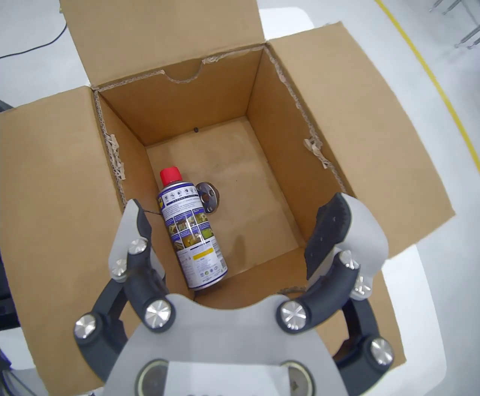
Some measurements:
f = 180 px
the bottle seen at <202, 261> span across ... 61 millimetres.
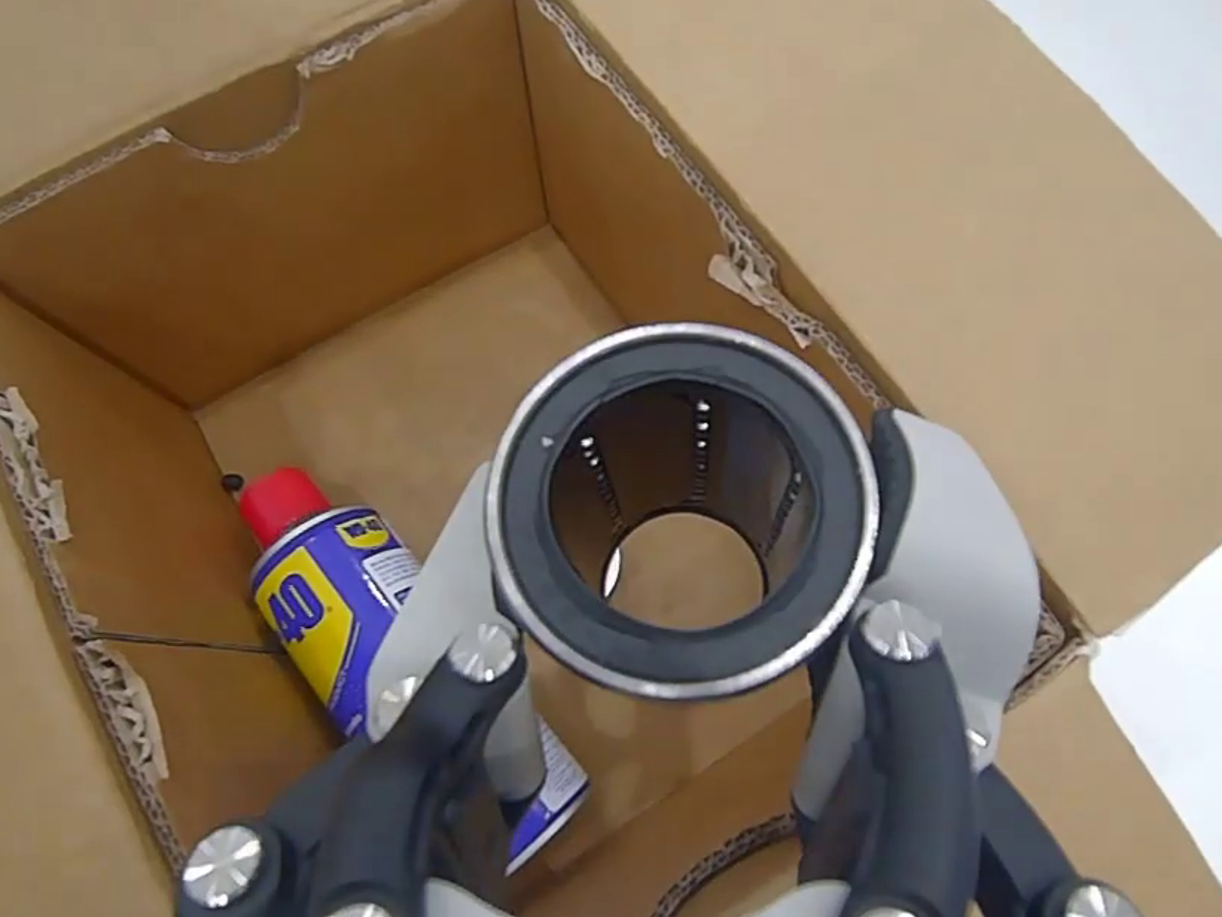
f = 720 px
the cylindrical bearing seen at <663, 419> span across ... 51 millimetres.
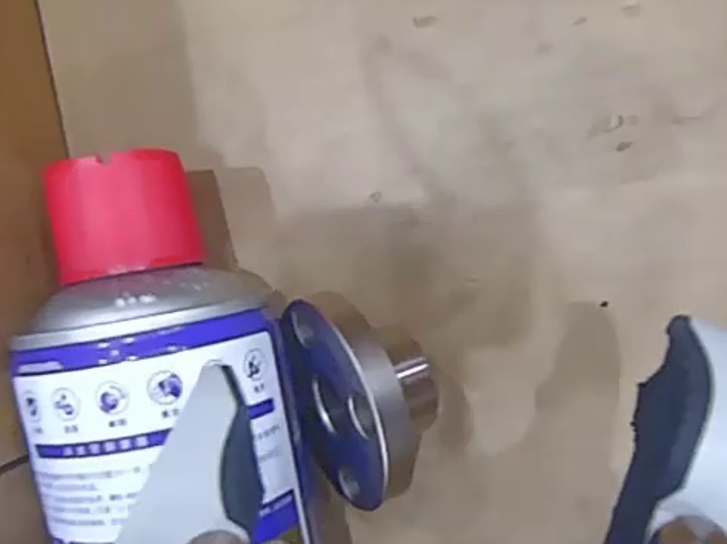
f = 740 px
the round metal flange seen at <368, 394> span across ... 34 millimetres.
